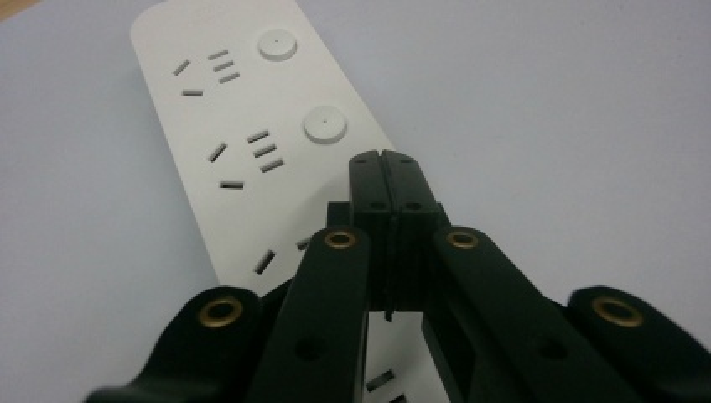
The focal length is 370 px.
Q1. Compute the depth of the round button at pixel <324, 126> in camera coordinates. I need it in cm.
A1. 12.5

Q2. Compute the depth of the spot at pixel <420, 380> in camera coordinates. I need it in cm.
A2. 8.9

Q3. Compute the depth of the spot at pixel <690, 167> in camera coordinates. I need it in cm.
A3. 15.5

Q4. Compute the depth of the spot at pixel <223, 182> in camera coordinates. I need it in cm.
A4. 12.0

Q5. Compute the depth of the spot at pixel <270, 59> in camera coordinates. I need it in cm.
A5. 14.0

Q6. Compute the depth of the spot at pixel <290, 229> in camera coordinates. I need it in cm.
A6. 11.2

